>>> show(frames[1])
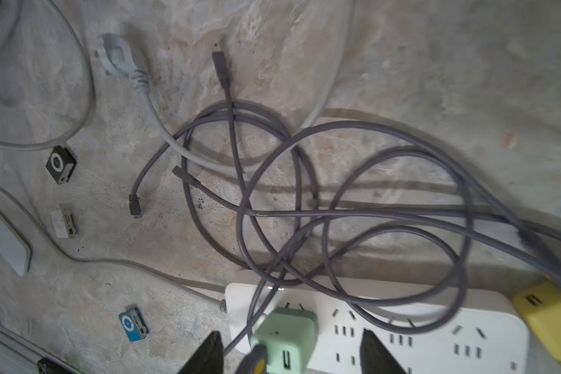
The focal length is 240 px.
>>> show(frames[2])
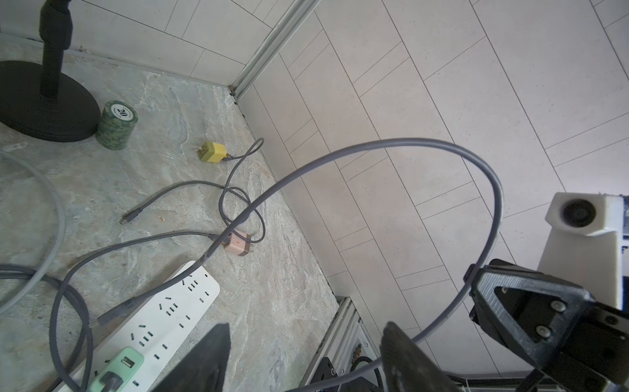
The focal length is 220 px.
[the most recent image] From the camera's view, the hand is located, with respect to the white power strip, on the right.
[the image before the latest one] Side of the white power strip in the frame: right.
